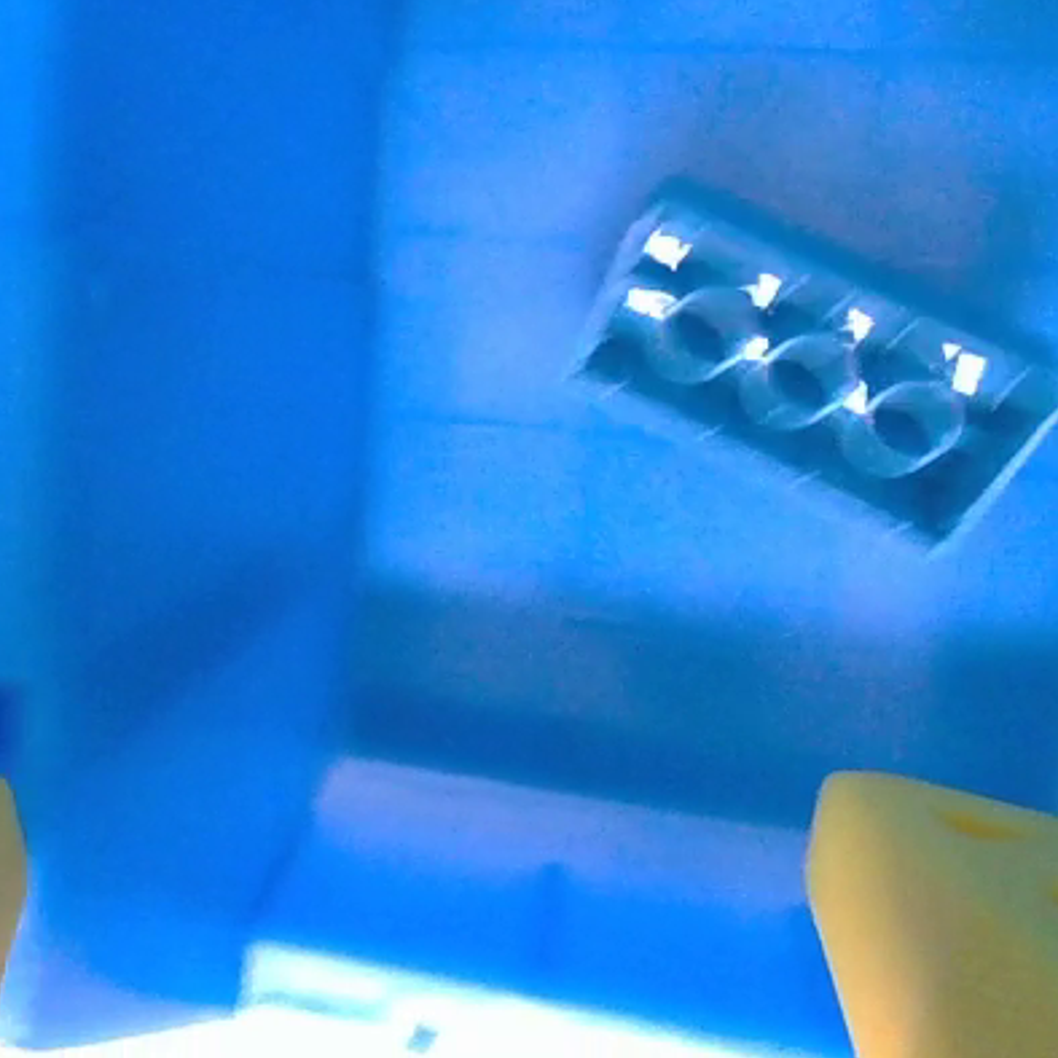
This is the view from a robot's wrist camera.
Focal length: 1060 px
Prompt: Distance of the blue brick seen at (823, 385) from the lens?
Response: 17 centimeters.

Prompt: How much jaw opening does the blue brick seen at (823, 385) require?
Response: 3 centimeters.

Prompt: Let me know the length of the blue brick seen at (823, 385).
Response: 7 centimeters.

